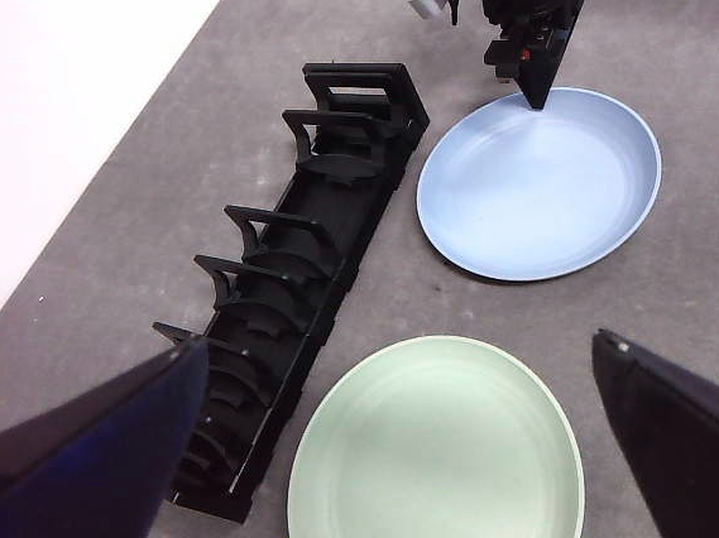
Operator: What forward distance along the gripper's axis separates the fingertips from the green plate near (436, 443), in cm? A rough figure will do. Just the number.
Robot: 21
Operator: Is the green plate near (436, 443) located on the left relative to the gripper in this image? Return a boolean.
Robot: false
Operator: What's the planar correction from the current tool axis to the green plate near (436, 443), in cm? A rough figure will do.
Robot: right 2 and down 21
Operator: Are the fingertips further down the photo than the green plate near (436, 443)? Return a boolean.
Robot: false
